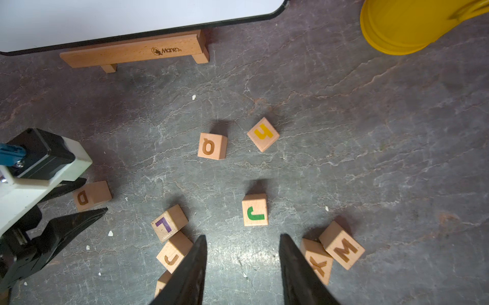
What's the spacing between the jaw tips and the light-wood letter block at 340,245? roughly 154 millimetres
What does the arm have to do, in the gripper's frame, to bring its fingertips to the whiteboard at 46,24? 241 millimetres to the left, 122 millimetres up, 186 millimetres forward
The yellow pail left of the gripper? no
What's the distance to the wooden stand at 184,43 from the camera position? roughly 199 millimetres
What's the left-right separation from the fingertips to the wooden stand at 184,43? 68 millimetres to the left
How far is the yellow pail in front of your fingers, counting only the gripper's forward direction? roughly 150 millimetres
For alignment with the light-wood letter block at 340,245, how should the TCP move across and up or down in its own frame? 109 millimetres to the right, 87 millimetres down
